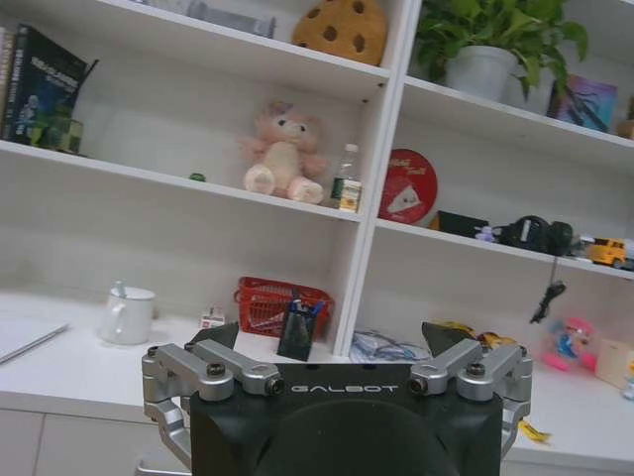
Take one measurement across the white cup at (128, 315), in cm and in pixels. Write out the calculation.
Physical span ≈ 8.6 cm
Edges: (106, 311), (151, 320)
Span in pixels = sqrt((151 - 106)^2 + (320 - 311)^2) = 46 px
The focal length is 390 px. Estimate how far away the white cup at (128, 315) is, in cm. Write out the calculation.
Depth = focal length * physical span / span in pixels = 390 * 8.6 / 46 = 72.9 cm
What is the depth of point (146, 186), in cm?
106.4
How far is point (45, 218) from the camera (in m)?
1.035
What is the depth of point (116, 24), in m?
0.899
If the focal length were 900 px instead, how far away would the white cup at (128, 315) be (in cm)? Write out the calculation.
Depth = focal length * physical span / span in pixels = 900 * 8.6 / 46 = 168.3 cm
